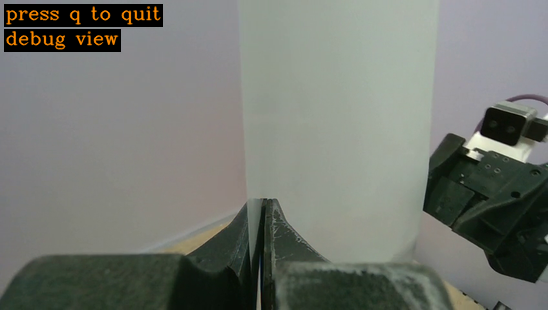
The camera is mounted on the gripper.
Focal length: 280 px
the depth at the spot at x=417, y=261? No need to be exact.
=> About 91 cm
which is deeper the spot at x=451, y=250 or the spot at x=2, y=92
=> The spot at x=451, y=250
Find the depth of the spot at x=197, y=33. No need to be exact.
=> About 67 cm
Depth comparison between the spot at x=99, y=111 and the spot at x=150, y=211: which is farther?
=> The spot at x=150, y=211
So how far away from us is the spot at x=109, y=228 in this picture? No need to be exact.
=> About 73 cm
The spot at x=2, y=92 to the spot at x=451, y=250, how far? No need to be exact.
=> About 113 cm
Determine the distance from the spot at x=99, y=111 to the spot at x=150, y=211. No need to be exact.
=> About 31 cm
